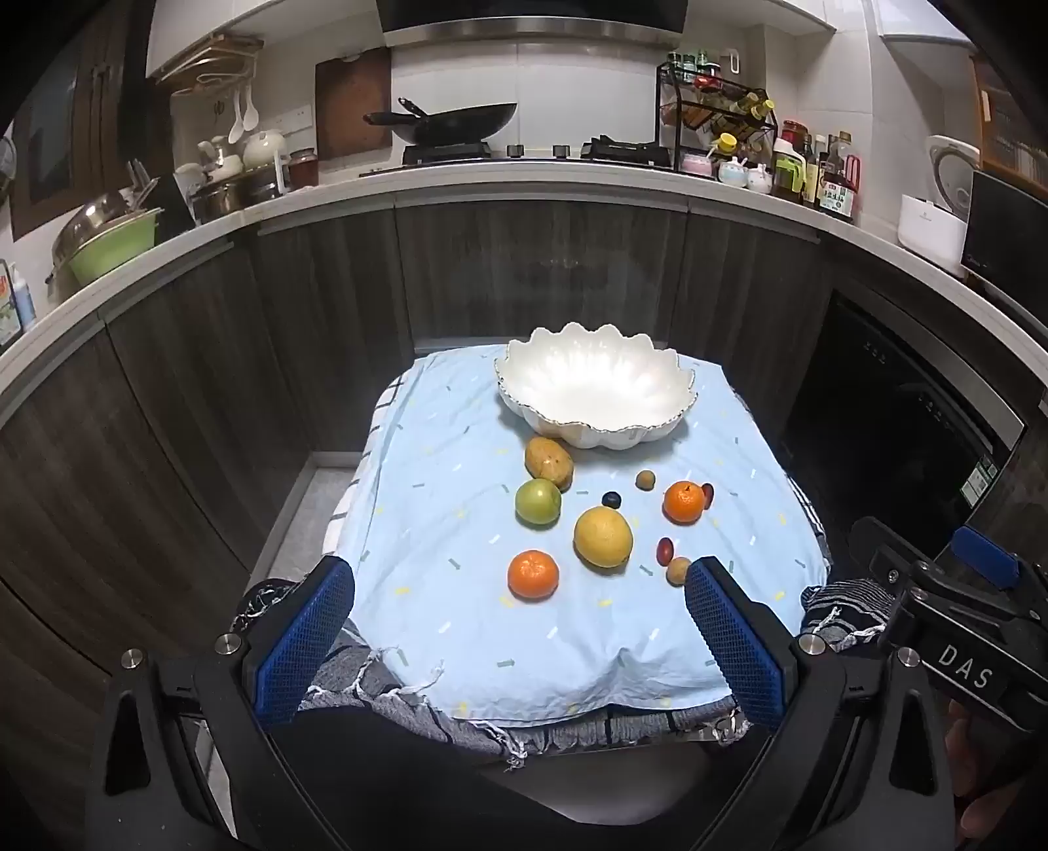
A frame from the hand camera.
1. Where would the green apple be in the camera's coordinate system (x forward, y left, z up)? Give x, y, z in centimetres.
39.7, -1.8, -5.5
